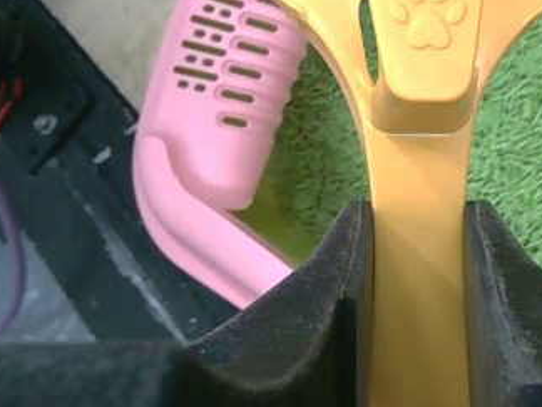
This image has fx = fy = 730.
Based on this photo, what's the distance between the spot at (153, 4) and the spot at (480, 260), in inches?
Around 17.7 inches, point to point.
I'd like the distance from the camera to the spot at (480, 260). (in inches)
4.1 inches, roughly.
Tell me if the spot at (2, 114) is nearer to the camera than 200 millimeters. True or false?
False
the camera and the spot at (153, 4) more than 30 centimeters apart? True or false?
True
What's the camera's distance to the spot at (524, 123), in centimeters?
Somewhere near 34.0 centimeters.
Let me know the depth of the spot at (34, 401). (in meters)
That's 0.036 meters.
